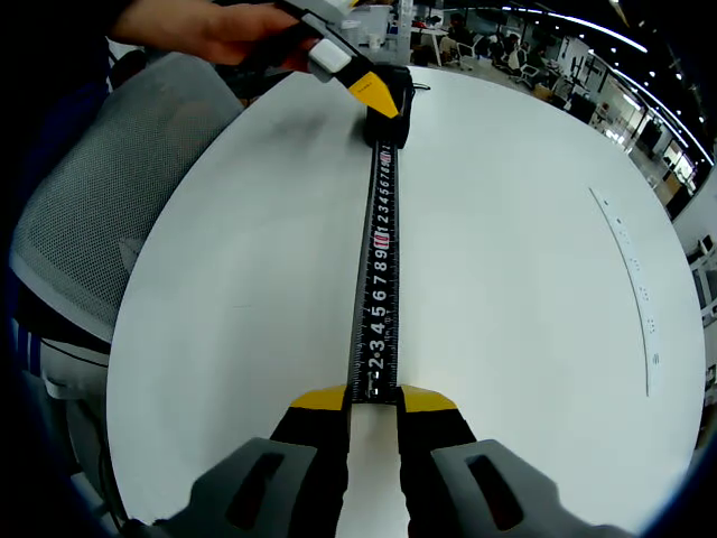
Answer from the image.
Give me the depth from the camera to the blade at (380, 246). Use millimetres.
Around 155 millimetres
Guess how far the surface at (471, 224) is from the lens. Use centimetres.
Around 18.2 centimetres
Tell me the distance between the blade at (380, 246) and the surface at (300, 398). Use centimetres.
Around 10.4 centimetres
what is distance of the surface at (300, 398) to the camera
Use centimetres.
Around 8.7 centimetres
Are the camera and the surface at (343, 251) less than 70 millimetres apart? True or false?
False
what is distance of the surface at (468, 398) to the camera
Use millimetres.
Around 123 millimetres
